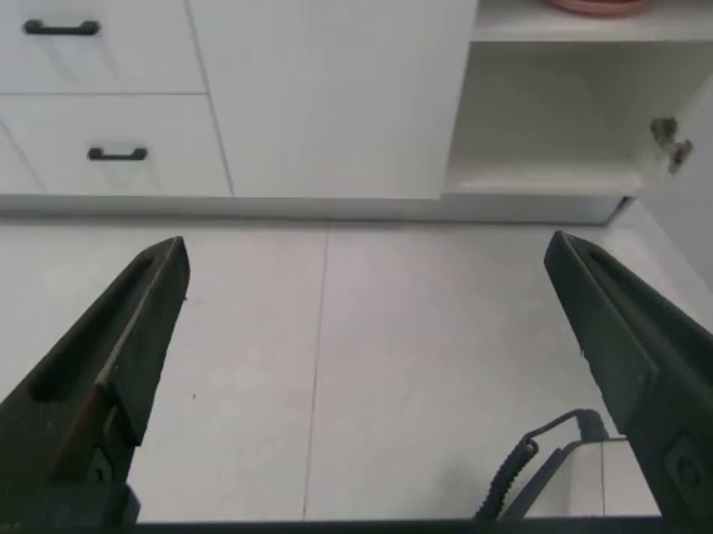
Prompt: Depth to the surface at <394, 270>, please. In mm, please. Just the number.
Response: 917

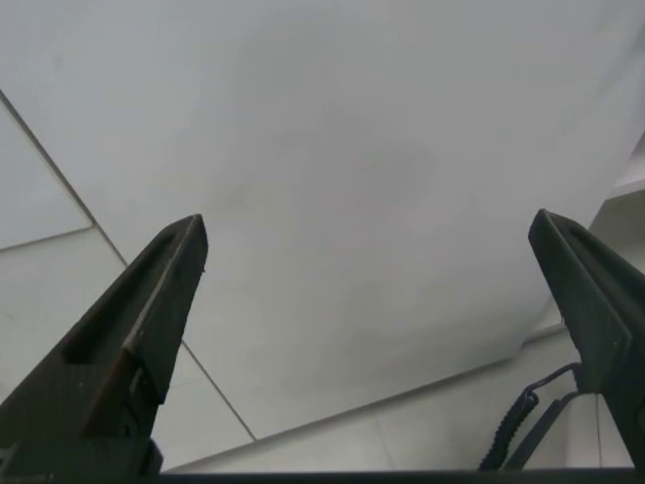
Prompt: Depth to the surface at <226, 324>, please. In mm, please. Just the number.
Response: 336

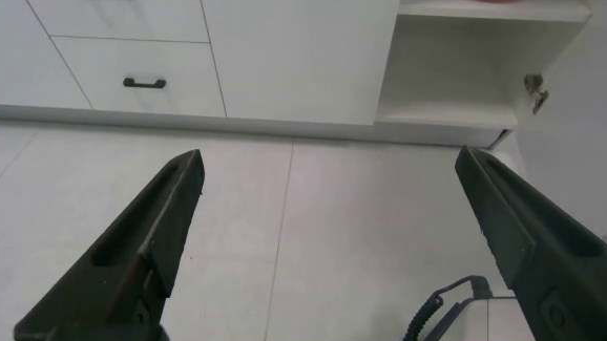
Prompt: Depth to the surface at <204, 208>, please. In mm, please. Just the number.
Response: 832

